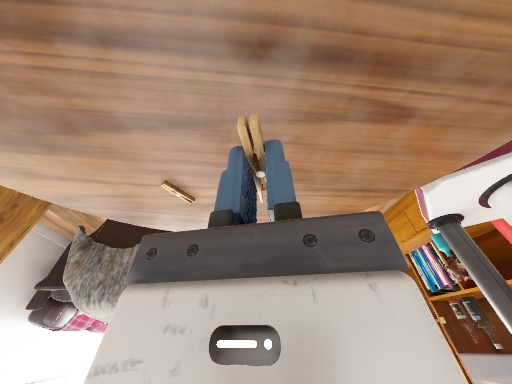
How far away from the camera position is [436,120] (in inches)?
9.84

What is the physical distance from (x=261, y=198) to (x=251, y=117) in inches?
2.62

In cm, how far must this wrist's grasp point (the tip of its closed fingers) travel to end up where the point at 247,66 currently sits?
14.0

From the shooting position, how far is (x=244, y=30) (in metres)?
0.177

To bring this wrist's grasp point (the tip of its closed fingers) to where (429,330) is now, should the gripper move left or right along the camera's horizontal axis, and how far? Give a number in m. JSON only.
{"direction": "right", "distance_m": 0.037}

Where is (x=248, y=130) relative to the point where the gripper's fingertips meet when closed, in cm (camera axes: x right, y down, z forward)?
(-0.7, -1.5, -2.6)

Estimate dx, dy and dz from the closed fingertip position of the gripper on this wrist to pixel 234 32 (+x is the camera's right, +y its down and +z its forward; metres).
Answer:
(-0.024, -0.138, 0.049)

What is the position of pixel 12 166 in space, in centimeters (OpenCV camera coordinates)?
(-42.8, -4.5, 31.8)

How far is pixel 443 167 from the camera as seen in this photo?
31.8 centimetres

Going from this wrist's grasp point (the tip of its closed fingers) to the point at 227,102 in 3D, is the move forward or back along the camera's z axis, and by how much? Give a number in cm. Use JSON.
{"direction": "forward", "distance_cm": 10.2}

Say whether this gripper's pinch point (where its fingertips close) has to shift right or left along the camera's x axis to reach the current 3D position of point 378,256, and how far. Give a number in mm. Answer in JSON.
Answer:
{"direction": "right", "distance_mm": 33}

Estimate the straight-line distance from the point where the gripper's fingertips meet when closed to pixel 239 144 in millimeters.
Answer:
163

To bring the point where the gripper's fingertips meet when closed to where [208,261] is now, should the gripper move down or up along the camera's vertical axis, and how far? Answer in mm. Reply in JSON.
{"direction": "down", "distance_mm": 45}

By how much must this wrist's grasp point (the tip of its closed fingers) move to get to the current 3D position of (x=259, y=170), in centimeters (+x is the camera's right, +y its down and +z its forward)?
(-0.1, 0.5, -0.7)

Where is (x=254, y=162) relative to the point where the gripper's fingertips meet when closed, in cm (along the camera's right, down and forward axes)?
(-0.4, 0.1, -1.2)

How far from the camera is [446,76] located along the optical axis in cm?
20.8

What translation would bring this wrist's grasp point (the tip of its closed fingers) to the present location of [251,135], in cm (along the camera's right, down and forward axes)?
(-0.6, -1.5, -1.8)

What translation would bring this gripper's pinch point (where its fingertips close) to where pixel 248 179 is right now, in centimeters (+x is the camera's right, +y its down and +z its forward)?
(-0.8, 1.2, -1.7)
